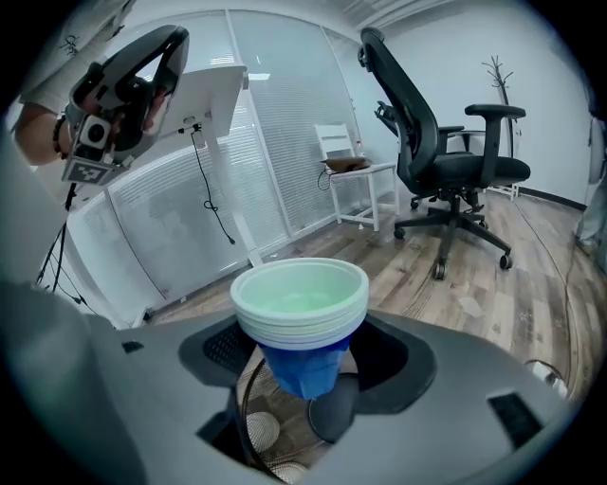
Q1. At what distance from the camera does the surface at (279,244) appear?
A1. 1.125 meters

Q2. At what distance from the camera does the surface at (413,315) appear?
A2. 0.365 meters

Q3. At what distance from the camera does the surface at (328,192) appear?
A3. 1.265 meters

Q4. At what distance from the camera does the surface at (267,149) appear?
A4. 0.912 meters

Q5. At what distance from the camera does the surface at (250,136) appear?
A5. 0.839 meters

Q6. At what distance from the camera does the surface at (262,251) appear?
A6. 1.062 meters

